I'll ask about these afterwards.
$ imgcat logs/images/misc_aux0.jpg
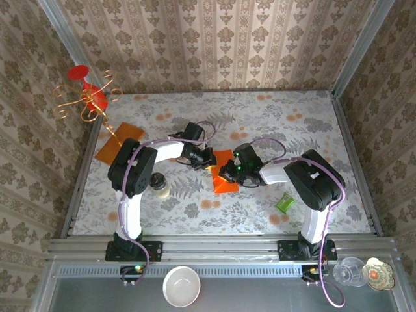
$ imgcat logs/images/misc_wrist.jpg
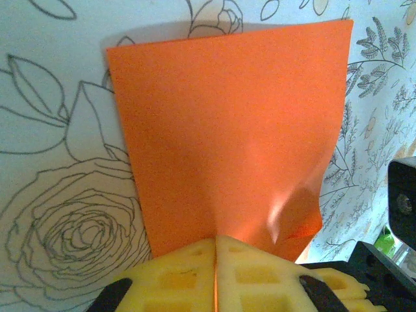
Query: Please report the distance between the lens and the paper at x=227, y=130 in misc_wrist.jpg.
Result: About 76 mm
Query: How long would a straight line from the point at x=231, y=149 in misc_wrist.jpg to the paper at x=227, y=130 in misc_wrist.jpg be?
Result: About 7 mm
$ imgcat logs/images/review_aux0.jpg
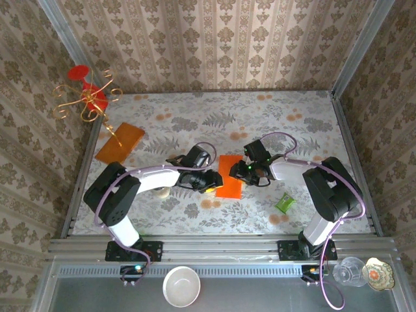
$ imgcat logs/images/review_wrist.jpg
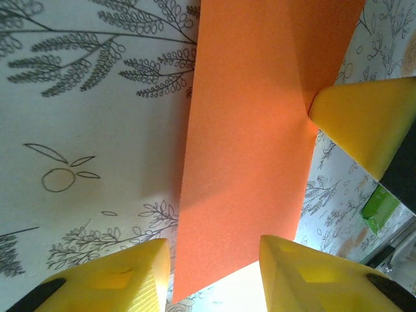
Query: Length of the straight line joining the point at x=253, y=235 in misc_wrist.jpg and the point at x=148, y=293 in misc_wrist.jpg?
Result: About 60 mm
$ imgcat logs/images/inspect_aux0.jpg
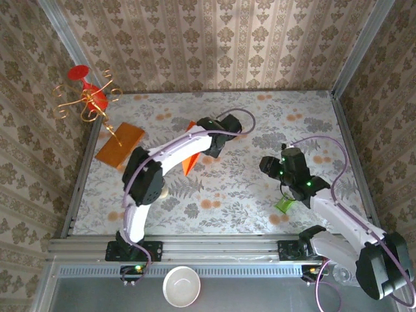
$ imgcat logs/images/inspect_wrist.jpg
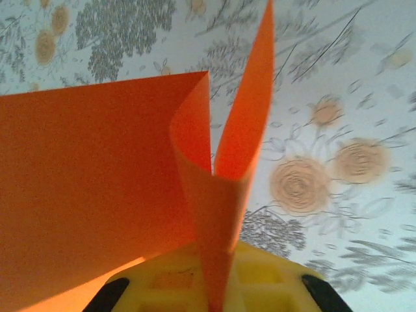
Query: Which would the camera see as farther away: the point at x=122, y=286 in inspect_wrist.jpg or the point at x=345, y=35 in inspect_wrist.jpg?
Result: The point at x=345, y=35 in inspect_wrist.jpg
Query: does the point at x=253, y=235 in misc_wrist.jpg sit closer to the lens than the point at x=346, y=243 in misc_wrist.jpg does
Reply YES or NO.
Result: YES
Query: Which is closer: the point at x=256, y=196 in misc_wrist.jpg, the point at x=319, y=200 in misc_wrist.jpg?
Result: The point at x=256, y=196 in misc_wrist.jpg
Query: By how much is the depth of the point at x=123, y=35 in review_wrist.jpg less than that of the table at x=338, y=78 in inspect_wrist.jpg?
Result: 91 mm
